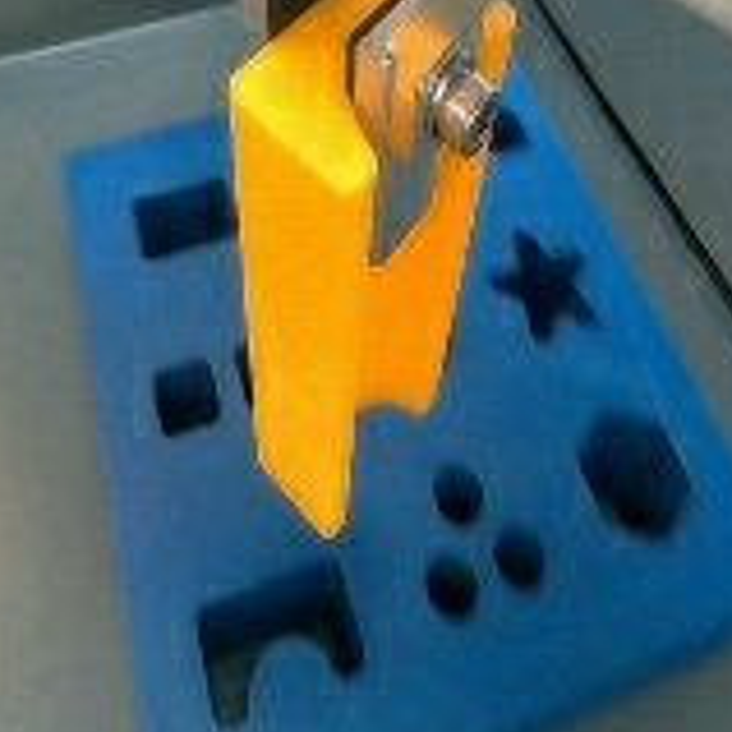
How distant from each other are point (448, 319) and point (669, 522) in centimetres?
15.1

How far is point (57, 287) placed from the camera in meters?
0.339

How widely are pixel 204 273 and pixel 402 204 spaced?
176 mm

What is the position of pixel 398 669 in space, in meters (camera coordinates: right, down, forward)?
(0.010, 0.073, 0.235)

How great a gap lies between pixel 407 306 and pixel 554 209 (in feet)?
0.574

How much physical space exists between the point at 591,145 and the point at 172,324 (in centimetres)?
26.6

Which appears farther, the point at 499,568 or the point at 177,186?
the point at 177,186

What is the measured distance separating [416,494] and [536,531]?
0.141 ft

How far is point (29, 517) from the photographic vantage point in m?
0.290

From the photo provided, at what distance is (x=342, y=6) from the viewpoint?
13.0 cm

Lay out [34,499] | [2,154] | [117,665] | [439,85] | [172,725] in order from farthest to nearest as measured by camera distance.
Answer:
[2,154], [34,499], [117,665], [172,725], [439,85]

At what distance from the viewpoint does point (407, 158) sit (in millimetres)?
119

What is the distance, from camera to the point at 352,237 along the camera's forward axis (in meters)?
0.122

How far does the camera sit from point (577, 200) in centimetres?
33.2

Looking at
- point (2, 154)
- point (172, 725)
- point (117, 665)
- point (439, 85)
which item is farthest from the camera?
point (2, 154)

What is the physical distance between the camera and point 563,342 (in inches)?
11.72

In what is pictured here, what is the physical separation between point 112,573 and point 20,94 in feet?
0.754

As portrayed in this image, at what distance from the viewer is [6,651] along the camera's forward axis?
10.49 inches

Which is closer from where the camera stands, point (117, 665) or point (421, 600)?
point (421, 600)

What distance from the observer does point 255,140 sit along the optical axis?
123 mm

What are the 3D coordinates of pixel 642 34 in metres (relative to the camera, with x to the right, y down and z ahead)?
(0.158, -0.144, 0.420)

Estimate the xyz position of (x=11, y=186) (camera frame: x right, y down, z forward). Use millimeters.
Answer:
(-187, -71, 362)

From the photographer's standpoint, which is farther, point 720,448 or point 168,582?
point 720,448
